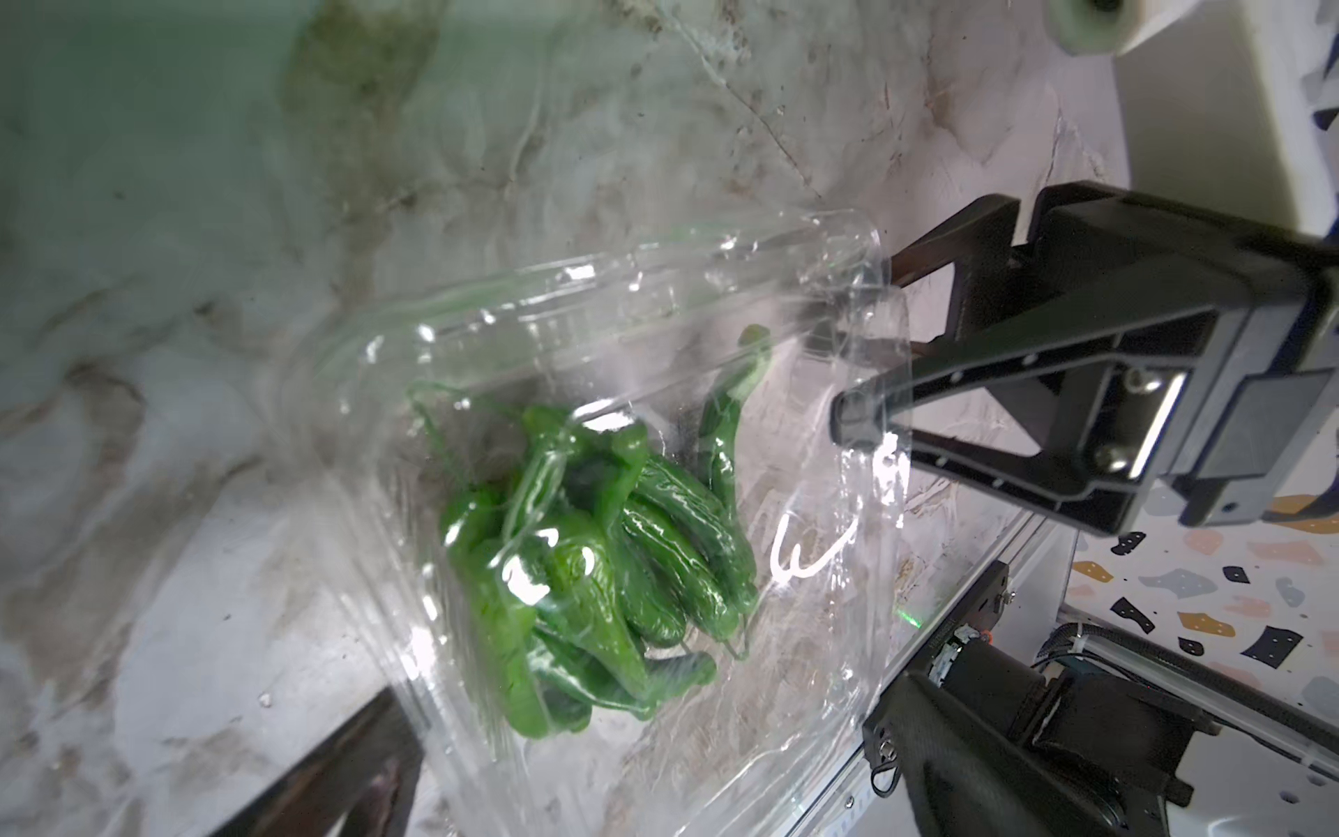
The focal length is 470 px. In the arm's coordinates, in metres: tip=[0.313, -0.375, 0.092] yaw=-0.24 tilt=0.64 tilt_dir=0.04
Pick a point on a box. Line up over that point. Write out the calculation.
Box: at (810, 638)
Spot straight below the gripper: (530, 537)
Offset right in the picture ~ 0.157 m
Offset up in the picture ~ -0.112 m
Picture right, in the arm's axes = (cos(yaw), sin(yaw)) = (cos(-0.24), sin(-0.24)) = (0.971, -0.238)
Picture up, in the arm's axes = (-sin(yaw), cos(yaw)) = (0.238, 0.971)
Move = offset right * picture right + offset up * picture up = 0.157 * (0.971, -0.238) + (-0.112) * (0.238, 0.971) = (0.126, -0.146) m
Goal = tip + move = (0.313, -0.375) + (0.126, -0.146) = (0.439, -0.521) m
Length of the move = sqrt(0.126**2 + (-0.146)**2) = 0.193 m
Already lined up (within 0.02 m)? 0.193 >= 0.02, so no
